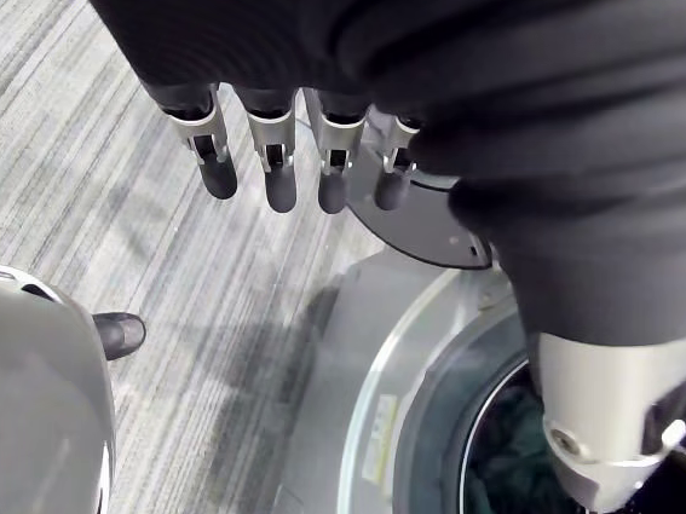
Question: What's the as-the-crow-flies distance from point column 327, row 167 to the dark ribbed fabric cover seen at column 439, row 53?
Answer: 10.5 centimeters

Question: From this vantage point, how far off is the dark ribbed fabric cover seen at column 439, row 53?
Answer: 4.9 centimeters

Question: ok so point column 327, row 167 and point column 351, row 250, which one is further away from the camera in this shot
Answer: point column 351, row 250

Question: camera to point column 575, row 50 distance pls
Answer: 4.0 centimeters

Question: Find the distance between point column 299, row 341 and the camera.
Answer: 64.4 centimeters

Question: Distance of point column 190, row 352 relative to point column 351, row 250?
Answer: 33.9 centimeters

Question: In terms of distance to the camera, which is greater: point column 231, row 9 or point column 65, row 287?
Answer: point column 65, row 287

